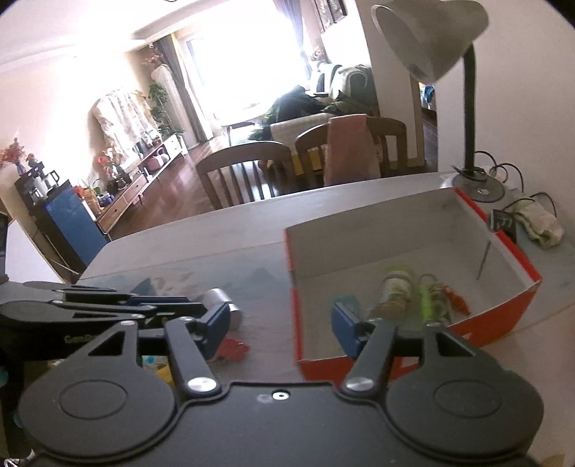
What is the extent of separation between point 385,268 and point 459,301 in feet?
0.453

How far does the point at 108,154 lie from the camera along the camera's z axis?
9.052ft

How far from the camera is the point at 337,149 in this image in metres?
0.984

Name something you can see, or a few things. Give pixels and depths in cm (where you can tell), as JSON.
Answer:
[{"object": "green-lidded jar", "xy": [394, 291], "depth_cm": 31.7}, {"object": "red cardboard box", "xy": [503, 323], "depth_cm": 21.7}, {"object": "grey desk lamp", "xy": [482, 190], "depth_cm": 42.3}, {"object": "green packet", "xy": [431, 304], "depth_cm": 29.8}, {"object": "rolled cloth", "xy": [539, 223]}, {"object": "white cylinder", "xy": [221, 300]}]

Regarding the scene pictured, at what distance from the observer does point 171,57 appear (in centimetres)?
354.0

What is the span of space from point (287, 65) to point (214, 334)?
4889 mm

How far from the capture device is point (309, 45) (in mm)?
3564

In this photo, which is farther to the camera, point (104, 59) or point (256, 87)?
point (256, 87)

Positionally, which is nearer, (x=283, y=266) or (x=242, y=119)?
(x=283, y=266)

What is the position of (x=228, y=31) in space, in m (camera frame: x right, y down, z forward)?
(-0.927, -3.675, 3.433)

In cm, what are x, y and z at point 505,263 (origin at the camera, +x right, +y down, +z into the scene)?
(27.2, 2.1, 24.2)

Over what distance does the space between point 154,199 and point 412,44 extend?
3.647m

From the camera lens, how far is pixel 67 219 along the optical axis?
1.867 m

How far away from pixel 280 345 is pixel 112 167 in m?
3.436

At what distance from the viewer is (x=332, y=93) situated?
215.9 centimetres

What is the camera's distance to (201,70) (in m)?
3.878

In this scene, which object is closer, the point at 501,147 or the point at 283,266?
the point at 283,266

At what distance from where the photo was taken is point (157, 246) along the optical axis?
0.664 m
